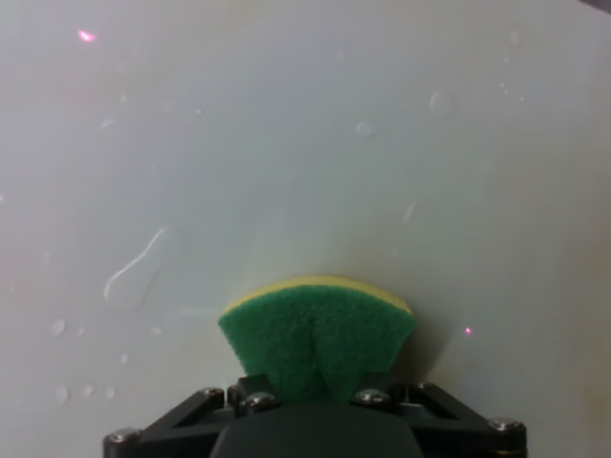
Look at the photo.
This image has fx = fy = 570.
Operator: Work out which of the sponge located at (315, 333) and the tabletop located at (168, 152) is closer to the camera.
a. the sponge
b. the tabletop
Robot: a
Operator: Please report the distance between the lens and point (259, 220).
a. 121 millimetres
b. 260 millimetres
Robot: b
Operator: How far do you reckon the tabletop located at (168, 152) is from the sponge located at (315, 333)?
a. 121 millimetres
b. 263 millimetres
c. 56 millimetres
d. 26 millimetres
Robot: a
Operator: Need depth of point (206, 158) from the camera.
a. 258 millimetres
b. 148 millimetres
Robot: a
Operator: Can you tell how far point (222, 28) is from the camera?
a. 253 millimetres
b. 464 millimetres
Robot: a
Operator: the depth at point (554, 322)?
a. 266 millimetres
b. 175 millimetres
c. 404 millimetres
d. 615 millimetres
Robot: a
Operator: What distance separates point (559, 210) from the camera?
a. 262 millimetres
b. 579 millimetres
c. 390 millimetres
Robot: a
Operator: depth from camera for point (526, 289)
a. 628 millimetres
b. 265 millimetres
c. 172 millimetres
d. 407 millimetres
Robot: b
